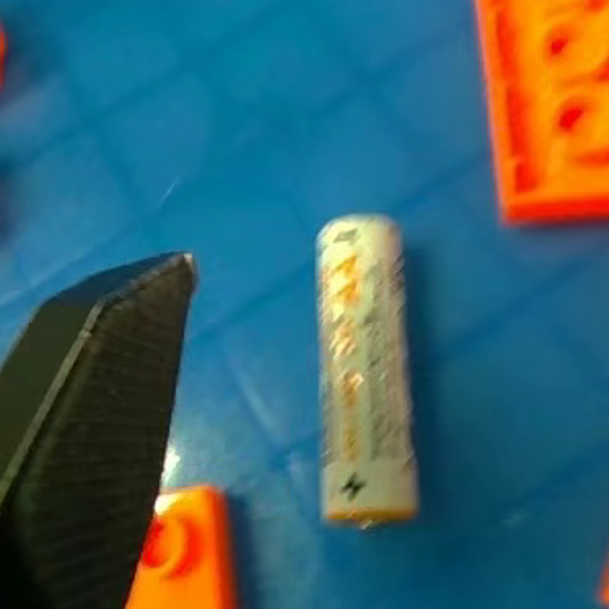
**Question:** Let's figure out how wide the battery is. Answer in millimeters.
**Answer:** 14

**Question:** Give an estimate of the overall length of the battery. Answer in millimeters.
**Answer:** 50

**Question:** What's the distance to the battery from the camera position (millimeters)?
**Answer:** 126

